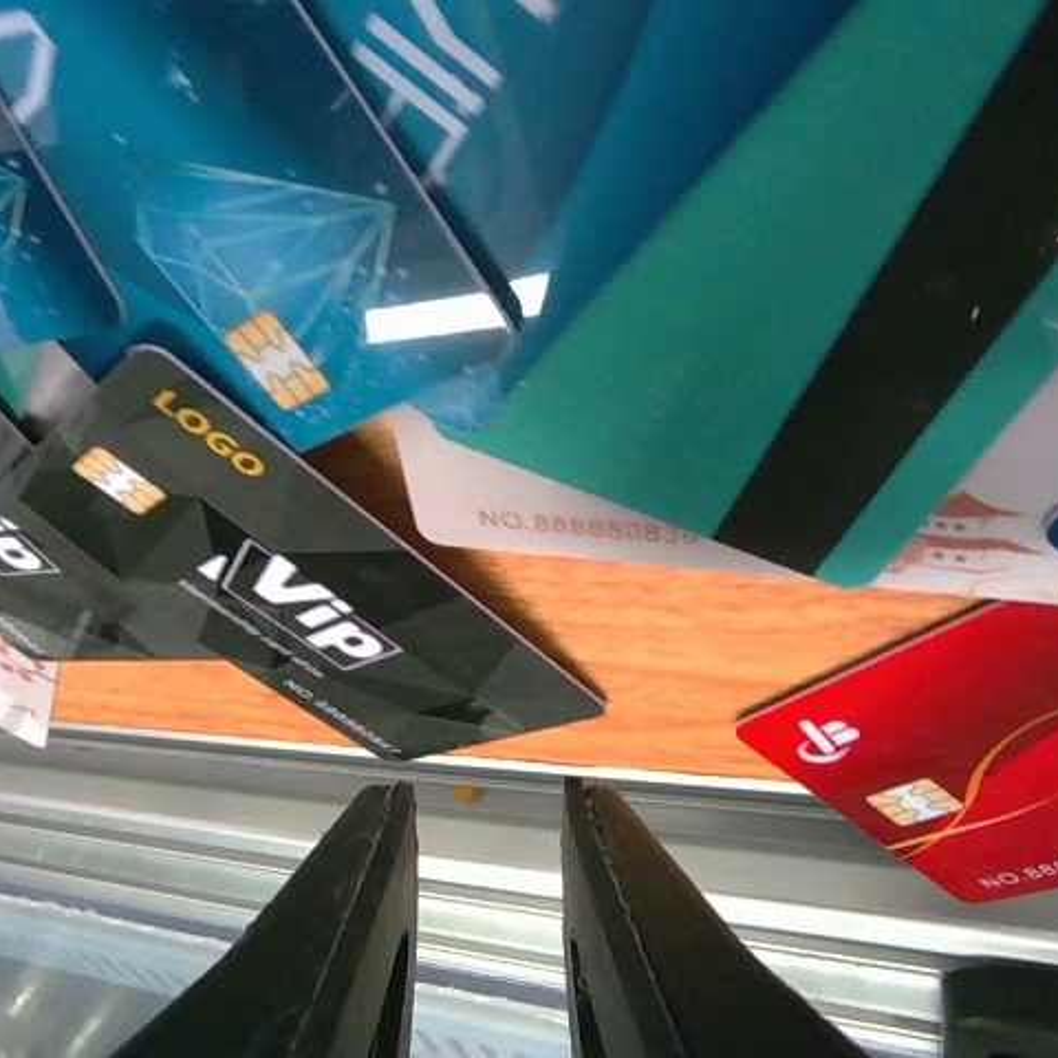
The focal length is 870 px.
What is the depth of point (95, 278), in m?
0.098
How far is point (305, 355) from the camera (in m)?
0.098
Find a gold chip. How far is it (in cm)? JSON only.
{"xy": [100, 468], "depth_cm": 12.0}
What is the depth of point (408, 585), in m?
0.122
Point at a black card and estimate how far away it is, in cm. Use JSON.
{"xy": [247, 563], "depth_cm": 12.7}
